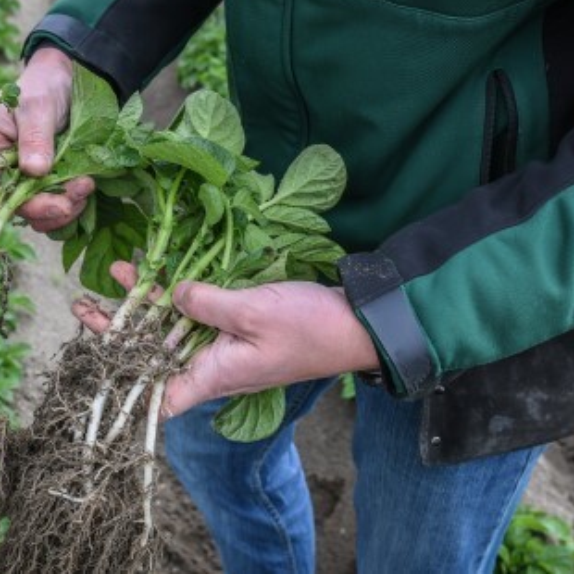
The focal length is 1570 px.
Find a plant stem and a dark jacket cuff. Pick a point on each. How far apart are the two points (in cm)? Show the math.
Plant stem: at (150, 454), depth ≈ 93.8 cm
Dark jacket cuff: at (389, 323), depth ≈ 87.9 cm
Difference in the image plane ≈ 15.7 cm
Depth difference = 93.8 - 87.9 = 5.9 cm
Total distance = √(difference in the image plane² + depth difference²) = √(15.7² + 5.9²) = 16.8 cm
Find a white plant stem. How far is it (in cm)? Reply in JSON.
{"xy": [106, 382], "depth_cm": 94.0}
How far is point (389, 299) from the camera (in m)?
0.880
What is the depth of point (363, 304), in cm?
88.0
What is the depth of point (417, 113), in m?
0.968
